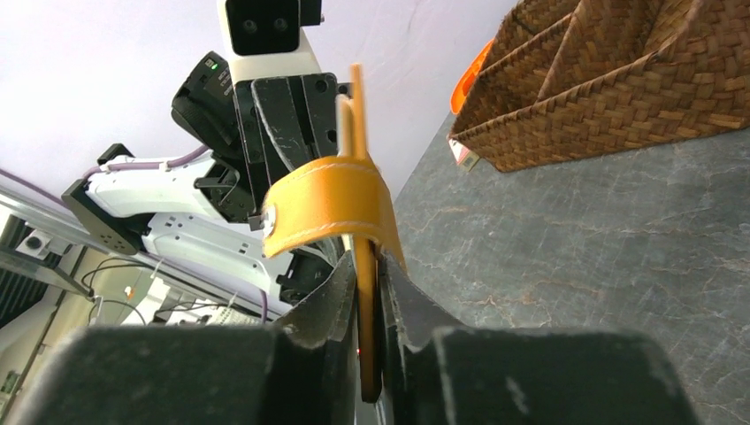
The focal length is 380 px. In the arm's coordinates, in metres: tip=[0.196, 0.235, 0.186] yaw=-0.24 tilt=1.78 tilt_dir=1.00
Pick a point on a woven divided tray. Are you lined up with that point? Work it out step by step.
Woven divided tray: pixel (613, 75)
Spot straight below the gripper: (660, 414)
Error right in the picture ~ 0.125 m, after correcting for the viewing angle (in raw pixels, the point is left of the landing spot)
Error up in the picture ~ 0.127 m
Picture right, in the arm's axes = (cos(yaw), sin(yaw)) = (cos(-0.24), sin(-0.24)) = (0.971, -0.238)
Picture up, in the arm's axes = (-sin(yaw), cos(yaw)) = (0.238, 0.971)
Move = error right * picture right + error up * picture up = 0.125 * (0.971, -0.238) + 0.127 * (0.238, 0.971) = (0.152, 0.094) m
New position = tip + move = (0.196, 0.235) + (0.152, 0.094) = (0.348, 0.329) m
Distance to move = sqrt(0.152**2 + 0.094**2) = 0.179 m
Lined up (within 0.02 m)? 0.179 >= 0.02, so no
